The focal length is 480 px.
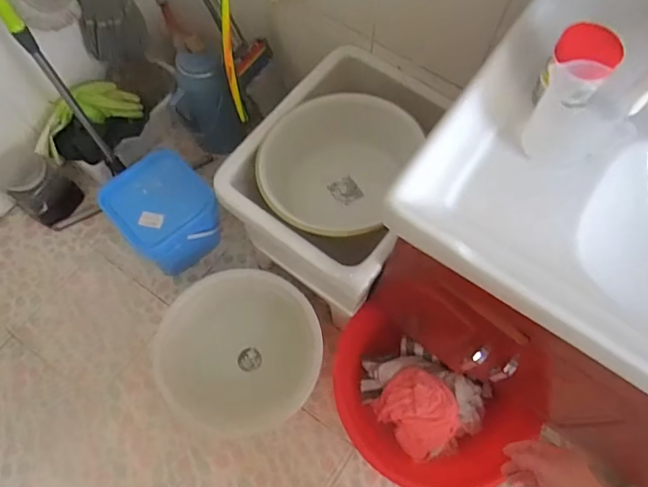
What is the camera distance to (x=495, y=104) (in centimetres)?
66.9

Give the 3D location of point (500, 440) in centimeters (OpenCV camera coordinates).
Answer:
(42.7, 47.7, 115.2)

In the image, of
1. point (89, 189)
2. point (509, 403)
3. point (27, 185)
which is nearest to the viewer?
point (509, 403)

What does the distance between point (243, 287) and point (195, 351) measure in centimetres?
20.9

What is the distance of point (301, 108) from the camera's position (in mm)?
1009

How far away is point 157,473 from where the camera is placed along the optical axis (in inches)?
46.74

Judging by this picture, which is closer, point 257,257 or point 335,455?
point 335,455

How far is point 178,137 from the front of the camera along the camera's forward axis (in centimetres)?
152.7

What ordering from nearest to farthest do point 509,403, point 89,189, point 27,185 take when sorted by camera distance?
point 509,403
point 27,185
point 89,189

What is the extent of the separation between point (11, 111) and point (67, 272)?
46.3 cm

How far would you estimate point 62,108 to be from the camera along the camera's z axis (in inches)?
52.43

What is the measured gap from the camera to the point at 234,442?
1.219 meters

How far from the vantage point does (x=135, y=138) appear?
1461 millimetres

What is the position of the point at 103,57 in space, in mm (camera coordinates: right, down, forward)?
(-622, -525, 1349)

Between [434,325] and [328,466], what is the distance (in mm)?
449

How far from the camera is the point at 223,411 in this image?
1.234 metres

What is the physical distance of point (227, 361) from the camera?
4.091ft

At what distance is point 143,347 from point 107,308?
158 millimetres

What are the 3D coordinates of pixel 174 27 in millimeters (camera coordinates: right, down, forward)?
(-488, -704, 1557)

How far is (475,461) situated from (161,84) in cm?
145.2

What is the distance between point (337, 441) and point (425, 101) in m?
0.867

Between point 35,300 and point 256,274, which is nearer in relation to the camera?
point 256,274
